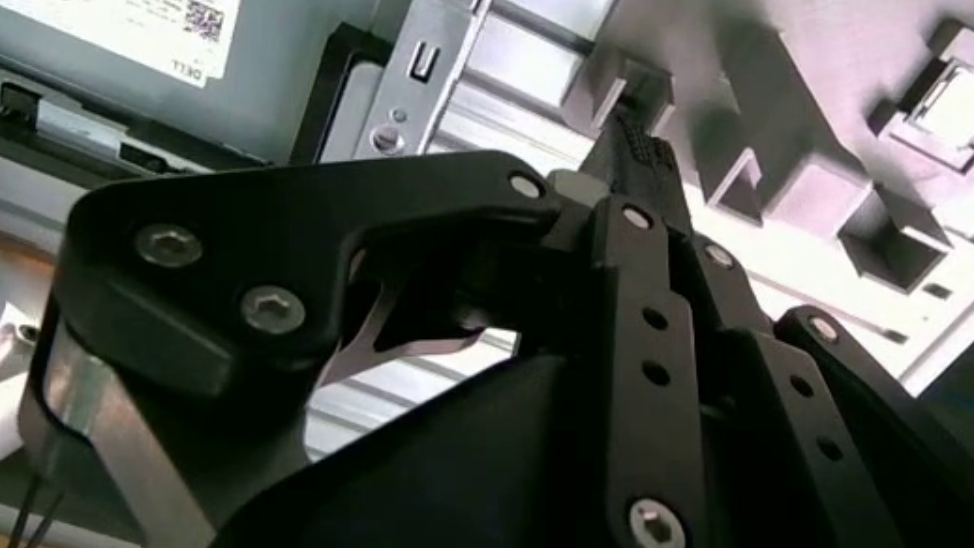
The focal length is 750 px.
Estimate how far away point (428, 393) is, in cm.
49.4
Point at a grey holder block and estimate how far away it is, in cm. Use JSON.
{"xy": [903, 243], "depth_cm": 40.3}
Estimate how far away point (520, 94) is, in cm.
38.6
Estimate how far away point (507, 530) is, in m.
0.066
